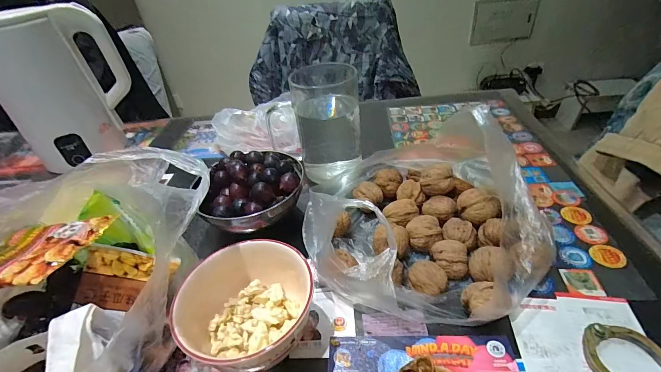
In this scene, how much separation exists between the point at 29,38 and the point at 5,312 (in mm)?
443

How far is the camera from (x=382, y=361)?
27.9 centimetres

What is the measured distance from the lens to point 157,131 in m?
0.667

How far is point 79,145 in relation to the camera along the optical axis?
57.1 centimetres

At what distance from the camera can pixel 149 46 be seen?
3.298 ft

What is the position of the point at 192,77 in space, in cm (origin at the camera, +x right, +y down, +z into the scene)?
(-79.6, -62.6, 189.7)

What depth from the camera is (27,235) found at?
292 millimetres

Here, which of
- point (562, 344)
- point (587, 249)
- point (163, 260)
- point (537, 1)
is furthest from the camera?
point (537, 1)

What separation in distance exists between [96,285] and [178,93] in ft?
6.199

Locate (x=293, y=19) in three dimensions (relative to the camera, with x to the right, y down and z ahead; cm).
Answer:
(-11.9, -53.2, 105.3)

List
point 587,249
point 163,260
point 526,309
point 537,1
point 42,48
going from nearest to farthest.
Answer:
point 163,260
point 526,309
point 587,249
point 42,48
point 537,1

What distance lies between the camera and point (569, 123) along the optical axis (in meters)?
2.034

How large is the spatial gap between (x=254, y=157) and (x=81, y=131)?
0.367 metres

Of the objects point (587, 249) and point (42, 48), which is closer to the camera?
point (587, 249)

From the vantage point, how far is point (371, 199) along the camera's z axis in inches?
16.19

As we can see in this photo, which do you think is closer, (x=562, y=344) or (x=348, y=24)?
(x=562, y=344)

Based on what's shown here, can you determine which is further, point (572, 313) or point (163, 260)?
point (572, 313)

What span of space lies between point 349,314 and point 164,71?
1917 mm

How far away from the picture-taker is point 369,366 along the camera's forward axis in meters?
0.276

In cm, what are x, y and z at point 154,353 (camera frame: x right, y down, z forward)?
(-13.6, 13.0, 25.5)

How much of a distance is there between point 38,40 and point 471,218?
2.187 feet

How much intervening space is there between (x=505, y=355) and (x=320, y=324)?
0.160 metres

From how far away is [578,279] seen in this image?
1.064ft
